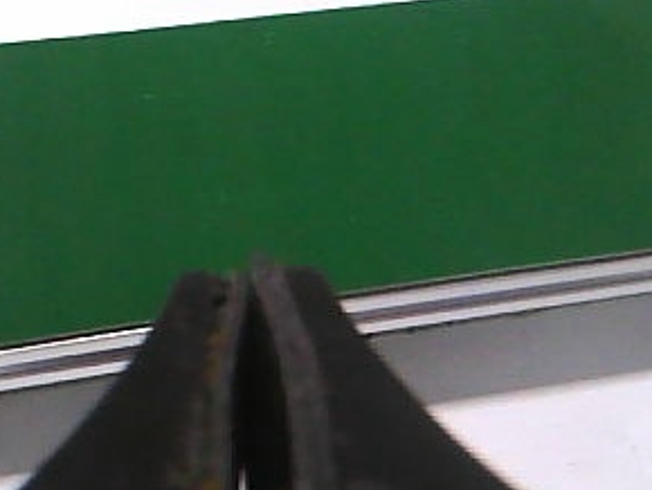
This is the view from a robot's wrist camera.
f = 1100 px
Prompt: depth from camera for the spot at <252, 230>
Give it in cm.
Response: 38.2 centimetres

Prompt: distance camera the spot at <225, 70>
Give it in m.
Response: 0.435 metres

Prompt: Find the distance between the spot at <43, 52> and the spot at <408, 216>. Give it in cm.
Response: 16.3 centimetres

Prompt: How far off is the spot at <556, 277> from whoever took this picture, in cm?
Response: 38.5 centimetres

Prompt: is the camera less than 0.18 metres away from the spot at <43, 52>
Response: no

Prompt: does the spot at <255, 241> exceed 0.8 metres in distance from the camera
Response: no

